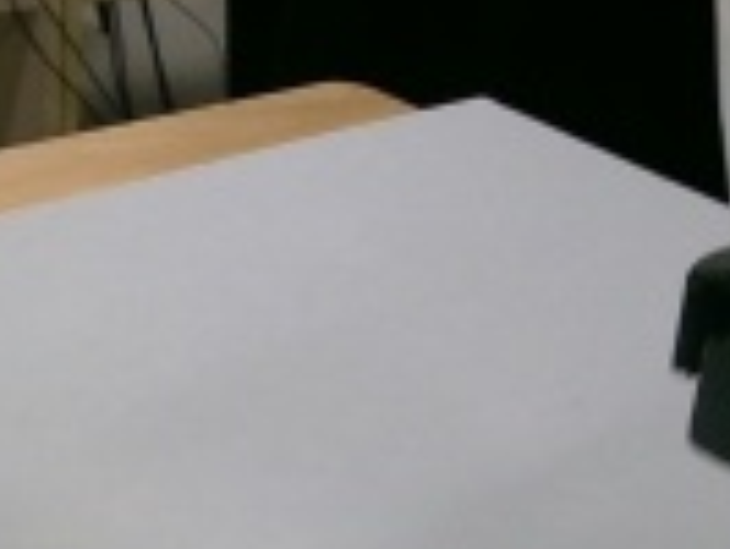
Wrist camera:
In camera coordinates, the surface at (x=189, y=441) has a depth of 368 mm.
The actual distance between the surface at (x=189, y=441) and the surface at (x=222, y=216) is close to 159 mm.
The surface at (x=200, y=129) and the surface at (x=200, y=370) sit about 263 mm from each other.
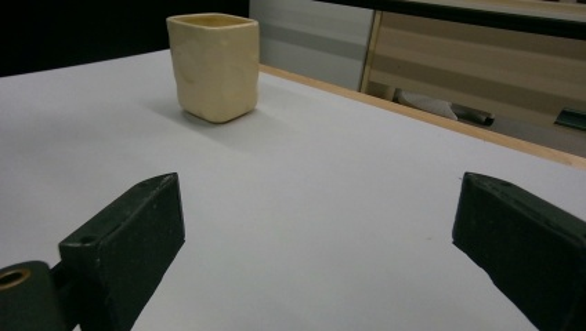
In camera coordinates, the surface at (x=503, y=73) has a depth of 1203 mm.
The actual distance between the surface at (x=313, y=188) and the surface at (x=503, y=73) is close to 1308 mm.
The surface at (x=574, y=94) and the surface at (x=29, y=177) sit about 1553 mm from each other.
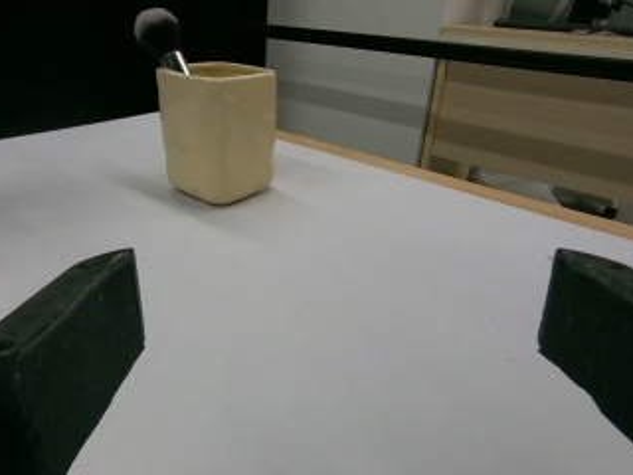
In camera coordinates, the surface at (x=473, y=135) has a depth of 1473 mm.
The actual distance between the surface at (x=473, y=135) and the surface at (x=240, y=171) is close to 1283 mm.
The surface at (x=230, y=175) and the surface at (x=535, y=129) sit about 1275 mm from each other.
